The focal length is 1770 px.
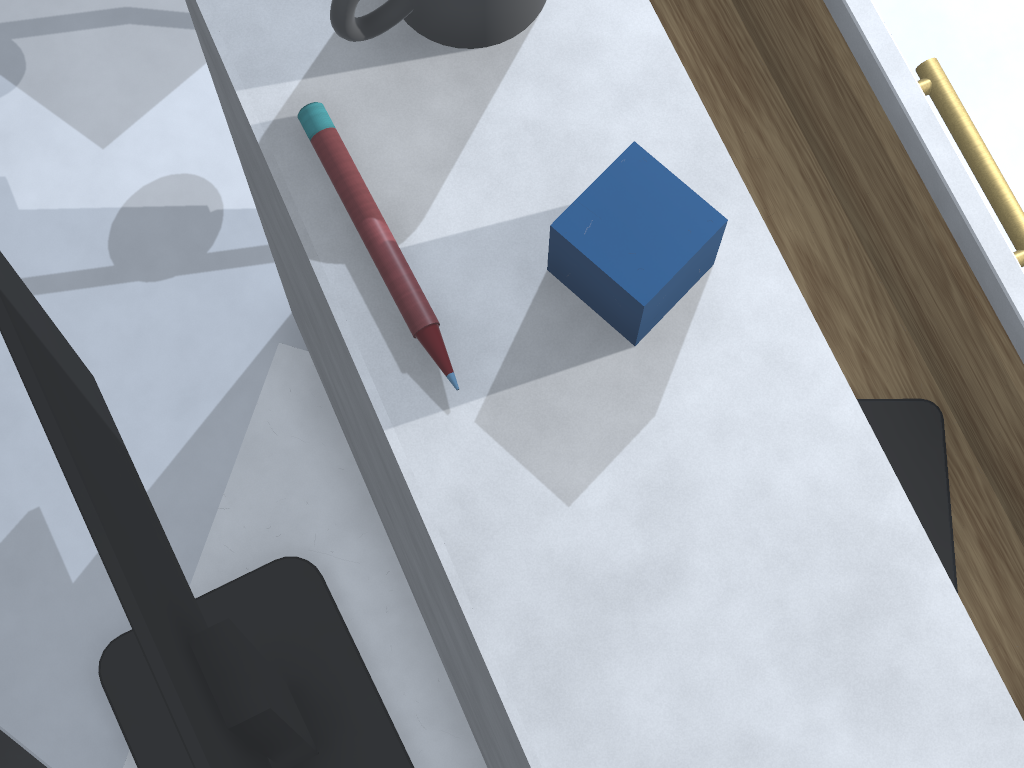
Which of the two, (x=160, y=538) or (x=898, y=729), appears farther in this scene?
(x=160, y=538)

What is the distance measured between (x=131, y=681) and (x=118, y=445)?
18.9 centimetres

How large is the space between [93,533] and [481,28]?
309mm

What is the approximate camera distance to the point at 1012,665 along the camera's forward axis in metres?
0.792

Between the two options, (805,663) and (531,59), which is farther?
(531,59)

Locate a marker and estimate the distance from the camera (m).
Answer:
[375,234], 0.720 m

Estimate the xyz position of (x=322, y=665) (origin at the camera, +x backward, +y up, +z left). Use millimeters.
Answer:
(-1235, -196, 132)

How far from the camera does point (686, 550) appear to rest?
2.279 ft

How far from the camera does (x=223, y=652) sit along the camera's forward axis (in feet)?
3.176

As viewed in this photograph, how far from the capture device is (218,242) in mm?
1338

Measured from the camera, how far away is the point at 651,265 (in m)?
0.678

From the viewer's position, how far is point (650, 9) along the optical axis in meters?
0.764

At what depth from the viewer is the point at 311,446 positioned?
4.238 feet

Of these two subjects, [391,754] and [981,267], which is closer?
[981,267]

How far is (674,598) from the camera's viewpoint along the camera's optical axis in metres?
0.689

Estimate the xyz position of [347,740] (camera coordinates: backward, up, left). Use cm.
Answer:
(-122.0, -24.6, 11.3)

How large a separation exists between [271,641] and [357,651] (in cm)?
6.1

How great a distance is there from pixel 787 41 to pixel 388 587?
56.8 cm
